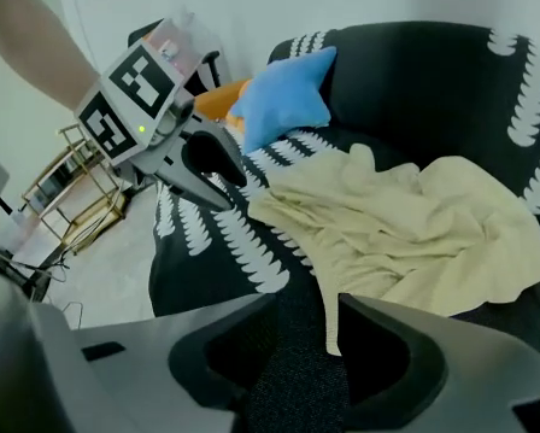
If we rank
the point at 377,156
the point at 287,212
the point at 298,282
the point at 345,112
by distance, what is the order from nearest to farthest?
the point at 298,282 < the point at 287,212 < the point at 377,156 < the point at 345,112

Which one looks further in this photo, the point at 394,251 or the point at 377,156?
the point at 377,156

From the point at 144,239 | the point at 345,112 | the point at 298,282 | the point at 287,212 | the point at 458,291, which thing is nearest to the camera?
the point at 458,291

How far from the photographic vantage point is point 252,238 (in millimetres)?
288

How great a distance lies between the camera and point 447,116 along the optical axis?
0.626ft

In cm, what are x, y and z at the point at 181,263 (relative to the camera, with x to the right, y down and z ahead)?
(-15.1, 7.9, 30.1)

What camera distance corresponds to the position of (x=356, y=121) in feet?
1.24

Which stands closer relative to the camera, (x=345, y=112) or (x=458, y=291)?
(x=458, y=291)

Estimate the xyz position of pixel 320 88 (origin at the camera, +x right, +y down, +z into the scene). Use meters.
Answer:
(0.132, -0.369, 0.440)

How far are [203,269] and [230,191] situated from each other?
0.17 m

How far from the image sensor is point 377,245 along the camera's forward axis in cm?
19.4

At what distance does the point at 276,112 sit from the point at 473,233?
0.44 metres

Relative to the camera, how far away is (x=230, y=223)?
32.2 cm

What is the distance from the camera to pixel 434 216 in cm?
17.3

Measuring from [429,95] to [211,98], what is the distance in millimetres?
742

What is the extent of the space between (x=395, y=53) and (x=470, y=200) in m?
0.32

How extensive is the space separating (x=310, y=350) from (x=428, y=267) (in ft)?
0.51

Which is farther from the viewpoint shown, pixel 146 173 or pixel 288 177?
pixel 288 177

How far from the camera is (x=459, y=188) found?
0.580ft

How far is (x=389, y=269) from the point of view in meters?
0.17

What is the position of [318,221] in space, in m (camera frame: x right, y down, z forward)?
(0.065, 0.007, 0.237)

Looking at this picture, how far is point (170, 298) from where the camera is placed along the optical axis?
265 millimetres

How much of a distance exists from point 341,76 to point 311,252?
43.7 centimetres
